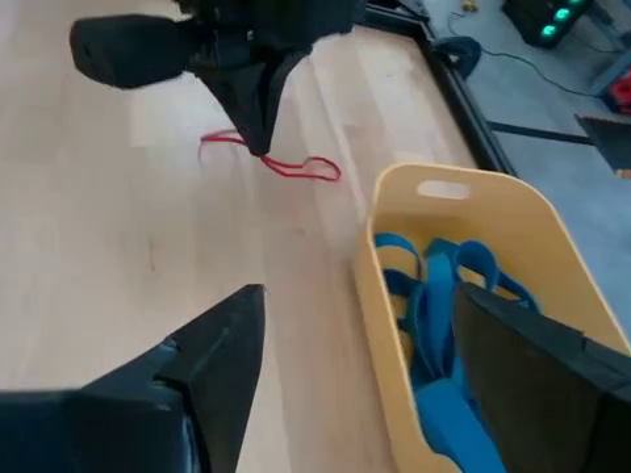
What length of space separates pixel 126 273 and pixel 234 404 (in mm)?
207

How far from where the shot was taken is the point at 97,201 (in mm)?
282

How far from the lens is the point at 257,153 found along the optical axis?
30.6cm

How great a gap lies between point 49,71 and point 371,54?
1.113 ft

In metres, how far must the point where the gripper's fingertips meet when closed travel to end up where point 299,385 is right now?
0.167

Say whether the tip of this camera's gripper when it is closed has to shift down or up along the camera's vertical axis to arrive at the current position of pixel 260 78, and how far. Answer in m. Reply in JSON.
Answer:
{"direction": "up", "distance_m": 0.120}

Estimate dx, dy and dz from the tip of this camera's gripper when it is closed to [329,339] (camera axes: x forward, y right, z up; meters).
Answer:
(0.173, -0.001, -0.050)

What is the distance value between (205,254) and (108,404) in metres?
0.251

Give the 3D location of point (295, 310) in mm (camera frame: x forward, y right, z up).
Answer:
(286, -14, -50)

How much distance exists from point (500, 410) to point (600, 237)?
7.474 feet

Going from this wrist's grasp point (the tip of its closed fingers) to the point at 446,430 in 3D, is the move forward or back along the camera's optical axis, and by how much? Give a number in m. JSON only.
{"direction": "forward", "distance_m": 0.074}

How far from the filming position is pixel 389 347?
0.246m

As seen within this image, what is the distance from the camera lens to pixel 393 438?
9.68 inches

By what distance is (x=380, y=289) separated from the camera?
256mm

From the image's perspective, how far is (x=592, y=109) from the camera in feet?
8.890

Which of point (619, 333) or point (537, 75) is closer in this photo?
point (619, 333)

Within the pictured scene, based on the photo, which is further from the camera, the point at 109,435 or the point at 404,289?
the point at 404,289

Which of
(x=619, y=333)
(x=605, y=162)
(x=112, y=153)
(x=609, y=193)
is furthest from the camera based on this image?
(x=605, y=162)

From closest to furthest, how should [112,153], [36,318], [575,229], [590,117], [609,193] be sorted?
[36,318]
[112,153]
[575,229]
[609,193]
[590,117]

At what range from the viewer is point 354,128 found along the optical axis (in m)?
0.416

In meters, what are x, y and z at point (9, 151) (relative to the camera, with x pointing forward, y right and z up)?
(0.282, -0.205, 0.057)

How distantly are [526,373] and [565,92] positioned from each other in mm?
3220

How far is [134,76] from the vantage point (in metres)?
0.203

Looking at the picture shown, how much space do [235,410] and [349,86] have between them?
423 mm

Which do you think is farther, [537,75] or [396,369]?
[537,75]

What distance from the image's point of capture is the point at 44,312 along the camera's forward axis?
0.235 m

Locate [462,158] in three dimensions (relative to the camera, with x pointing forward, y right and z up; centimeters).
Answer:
(44.7, 15.3, 8.2)
